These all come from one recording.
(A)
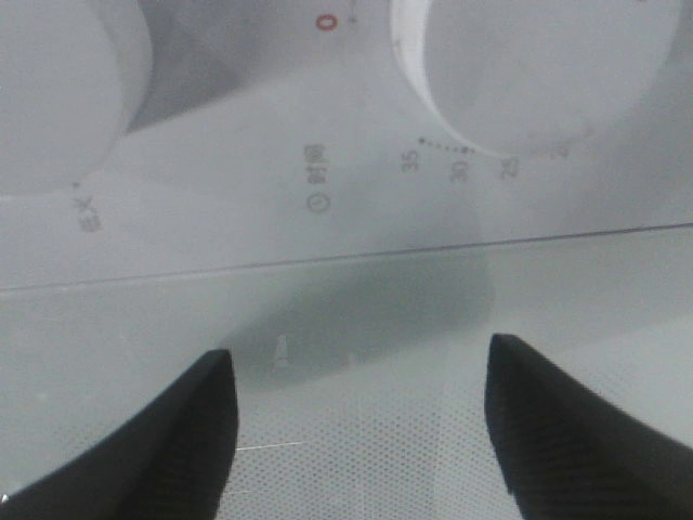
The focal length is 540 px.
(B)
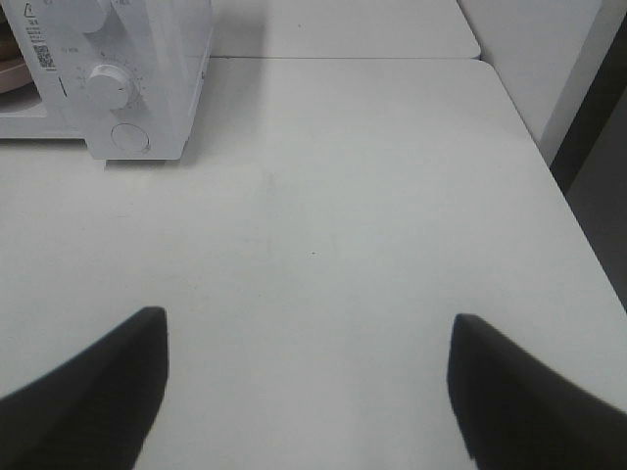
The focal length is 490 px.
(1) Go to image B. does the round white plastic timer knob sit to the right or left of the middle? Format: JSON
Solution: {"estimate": "left"}
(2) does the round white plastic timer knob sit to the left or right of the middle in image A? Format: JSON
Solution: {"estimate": "right"}
